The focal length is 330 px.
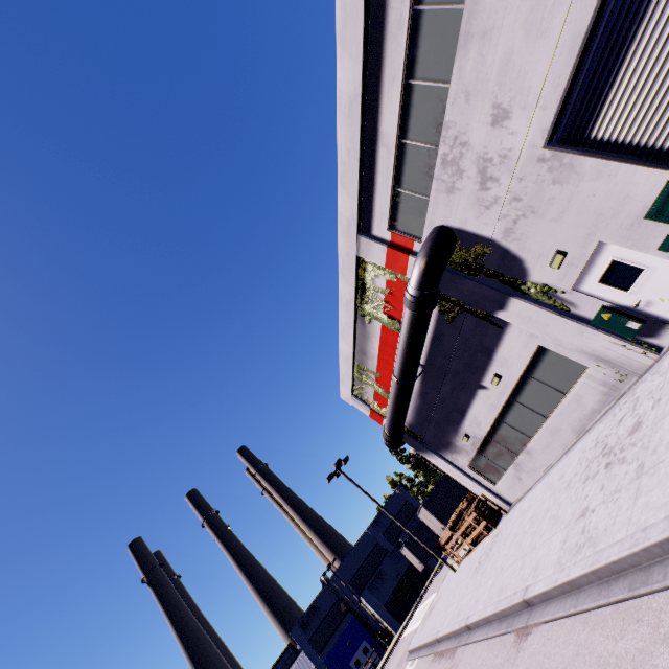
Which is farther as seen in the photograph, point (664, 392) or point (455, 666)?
point (455, 666)

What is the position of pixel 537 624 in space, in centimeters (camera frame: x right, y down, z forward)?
(413, 589, 679)

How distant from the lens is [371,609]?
1542 inches

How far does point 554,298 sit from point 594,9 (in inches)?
251

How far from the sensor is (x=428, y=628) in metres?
18.0

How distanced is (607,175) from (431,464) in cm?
4976

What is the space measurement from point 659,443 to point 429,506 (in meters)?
25.8

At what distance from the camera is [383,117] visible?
10414 mm

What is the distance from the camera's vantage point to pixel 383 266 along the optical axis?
1345cm

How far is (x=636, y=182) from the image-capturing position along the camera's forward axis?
7352mm

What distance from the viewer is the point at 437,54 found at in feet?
28.5

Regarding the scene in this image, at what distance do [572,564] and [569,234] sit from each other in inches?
296

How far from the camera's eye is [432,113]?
9516 millimetres

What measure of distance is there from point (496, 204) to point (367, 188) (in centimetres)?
463

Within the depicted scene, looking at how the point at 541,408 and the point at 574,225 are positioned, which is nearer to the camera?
the point at 574,225

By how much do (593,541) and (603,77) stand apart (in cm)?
922

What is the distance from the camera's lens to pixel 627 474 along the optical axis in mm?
6195

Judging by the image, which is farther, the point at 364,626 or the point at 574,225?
the point at 364,626

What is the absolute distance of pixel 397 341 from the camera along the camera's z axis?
1565 centimetres

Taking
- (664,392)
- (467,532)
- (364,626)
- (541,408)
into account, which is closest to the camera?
(664,392)

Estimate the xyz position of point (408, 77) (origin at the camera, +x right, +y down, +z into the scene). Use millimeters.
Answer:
(2081, -7246, 9445)

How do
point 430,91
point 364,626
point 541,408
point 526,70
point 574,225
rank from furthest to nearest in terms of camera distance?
1. point 364,626
2. point 541,408
3. point 430,91
4. point 574,225
5. point 526,70

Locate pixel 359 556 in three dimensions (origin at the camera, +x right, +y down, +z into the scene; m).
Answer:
(3.61, 32.66, 49.19)
